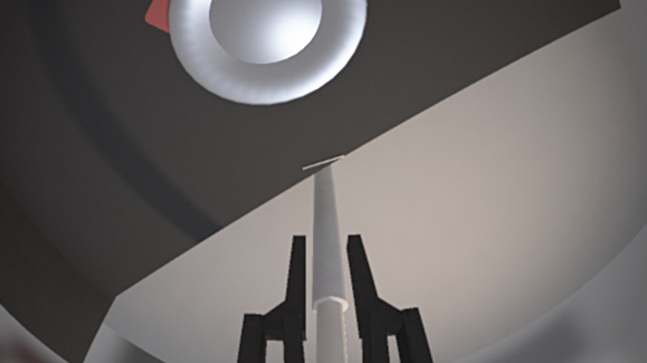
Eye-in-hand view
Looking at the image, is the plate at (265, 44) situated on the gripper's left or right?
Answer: left
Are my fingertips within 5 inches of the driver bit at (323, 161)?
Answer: no
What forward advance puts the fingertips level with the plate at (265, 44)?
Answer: around 27.0 centimeters
